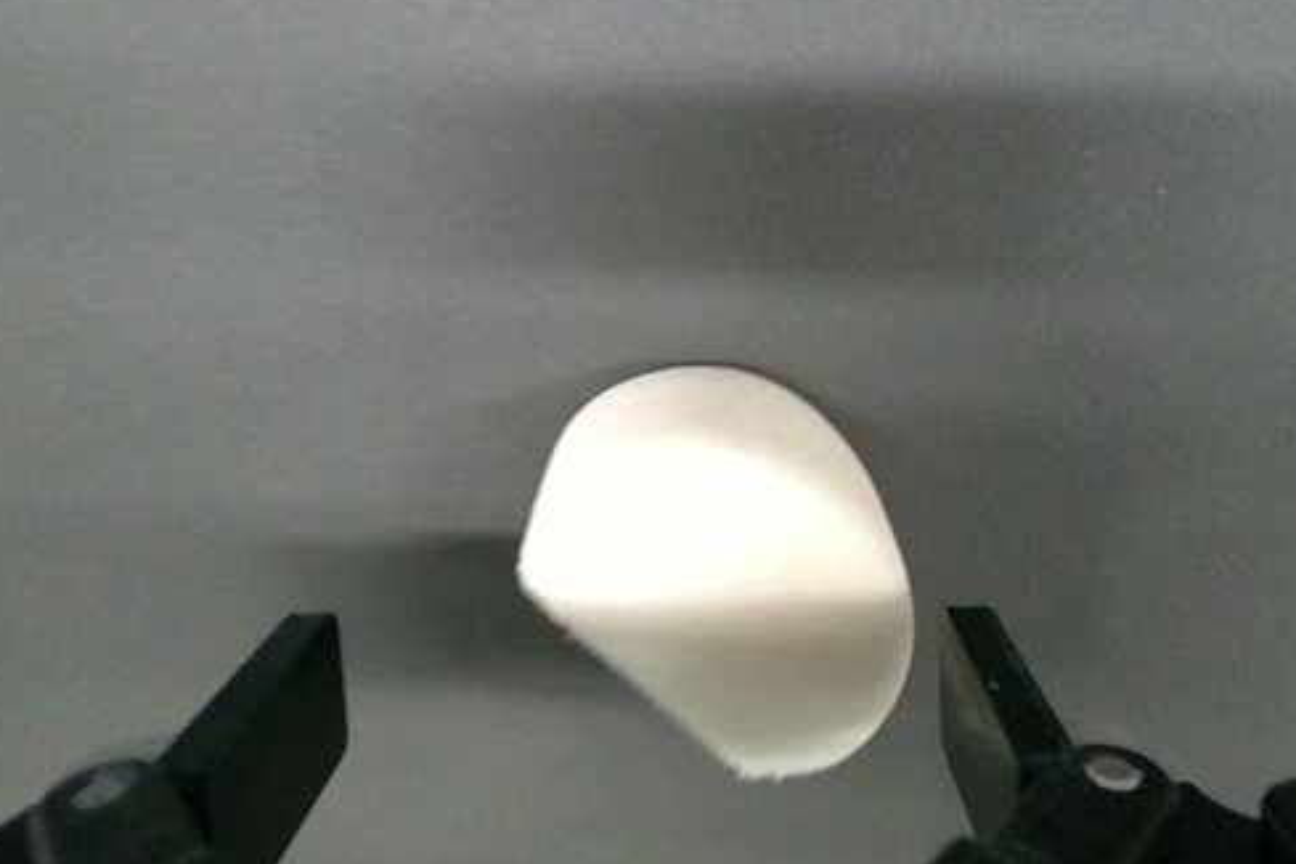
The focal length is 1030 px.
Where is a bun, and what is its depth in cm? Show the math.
Location: (719, 565)
Endpoints: (570, 421), (898, 693)
Size in pixels = sqrt((898 - 570)**2 + (693 - 421)**2) = 426 px
Real size ~ 6.5 cm
Depth = focal length * real size / size in pixels = 1030 * 6.5 / 426 = 15.7 cm
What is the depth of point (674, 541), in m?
0.153
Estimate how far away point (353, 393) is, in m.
0.171
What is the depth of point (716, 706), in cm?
15.3
